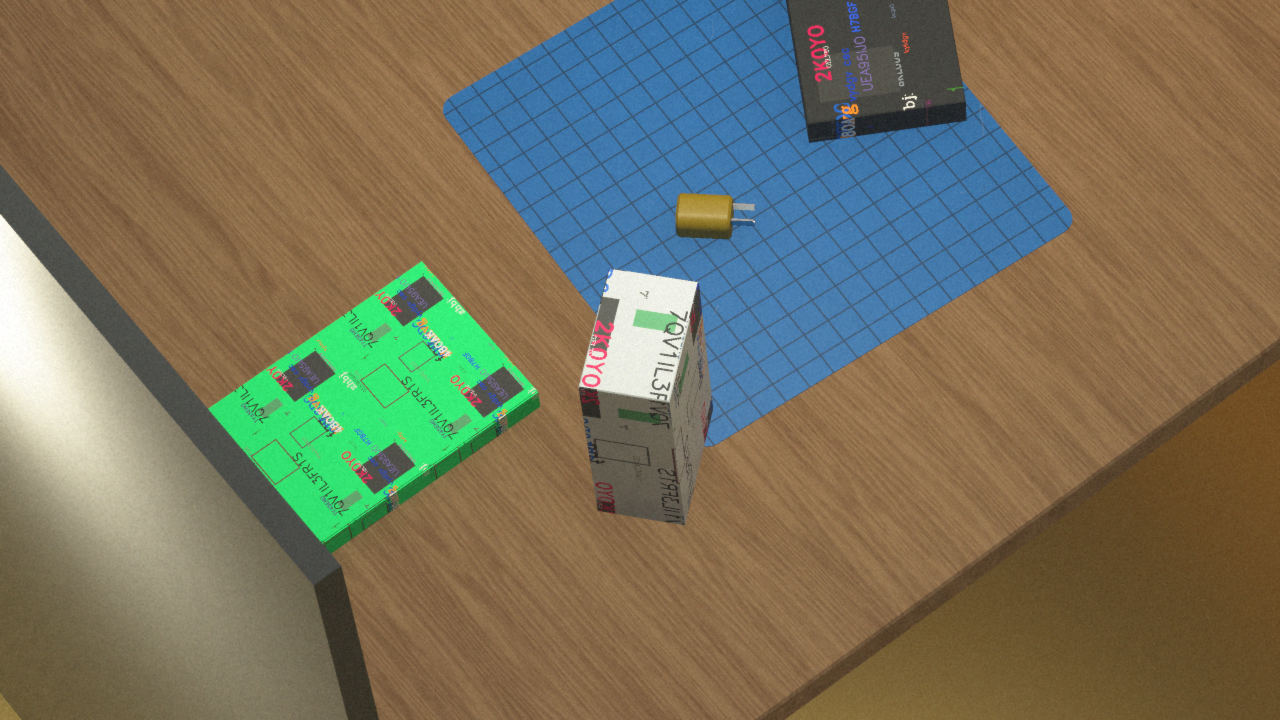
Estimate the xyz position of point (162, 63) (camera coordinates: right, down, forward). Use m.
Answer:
(-0.351, -0.218, 4.163)

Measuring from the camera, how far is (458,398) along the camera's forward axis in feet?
13.070

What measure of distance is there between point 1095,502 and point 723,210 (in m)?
0.742

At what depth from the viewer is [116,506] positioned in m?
3.671

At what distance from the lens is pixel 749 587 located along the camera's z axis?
12.862 feet

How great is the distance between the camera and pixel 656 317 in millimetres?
3823

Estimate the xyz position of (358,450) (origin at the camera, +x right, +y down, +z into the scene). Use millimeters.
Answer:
(-197, 63, 3969)

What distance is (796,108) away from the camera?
13.475ft

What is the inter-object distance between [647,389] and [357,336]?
0.301m

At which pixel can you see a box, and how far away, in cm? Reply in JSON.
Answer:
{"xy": [646, 396], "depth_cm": 379.3}

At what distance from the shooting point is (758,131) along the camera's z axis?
4.100 meters

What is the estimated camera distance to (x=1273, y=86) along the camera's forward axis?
4090 millimetres

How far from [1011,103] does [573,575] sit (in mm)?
488

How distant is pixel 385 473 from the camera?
3.958 metres

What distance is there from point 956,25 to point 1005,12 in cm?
3.7
